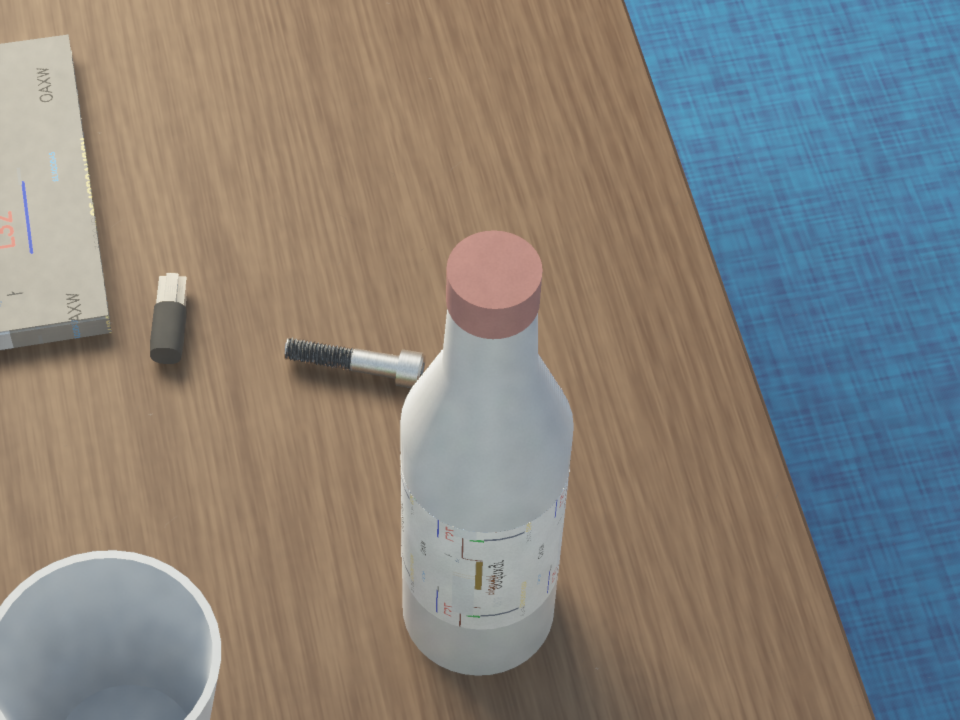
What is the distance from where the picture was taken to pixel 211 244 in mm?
1016

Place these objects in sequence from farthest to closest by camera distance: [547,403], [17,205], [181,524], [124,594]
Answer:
[17,205] → [181,524] → [124,594] → [547,403]

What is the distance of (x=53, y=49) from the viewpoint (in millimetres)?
1058

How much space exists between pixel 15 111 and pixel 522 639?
0.34 m

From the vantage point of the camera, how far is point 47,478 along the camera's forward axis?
37.40 inches

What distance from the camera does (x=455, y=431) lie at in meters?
0.78

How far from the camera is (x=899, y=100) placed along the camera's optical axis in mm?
2168

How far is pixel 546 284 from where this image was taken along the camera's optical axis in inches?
39.69

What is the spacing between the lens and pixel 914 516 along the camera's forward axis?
6.321 ft

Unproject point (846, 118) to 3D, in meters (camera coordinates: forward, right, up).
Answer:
(2.155, 0.339, 0.223)

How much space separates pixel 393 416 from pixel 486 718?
5.56 inches

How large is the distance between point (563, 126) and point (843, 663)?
11.26 inches

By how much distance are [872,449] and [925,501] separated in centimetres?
6.4

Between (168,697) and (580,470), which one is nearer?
(168,697)

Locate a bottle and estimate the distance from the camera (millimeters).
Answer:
(484,469), 783 millimeters

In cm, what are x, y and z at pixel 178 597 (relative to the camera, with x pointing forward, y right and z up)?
(84.0, -10.9, -8.6)

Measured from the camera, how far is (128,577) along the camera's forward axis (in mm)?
845

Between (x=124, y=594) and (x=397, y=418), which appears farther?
(x=397, y=418)
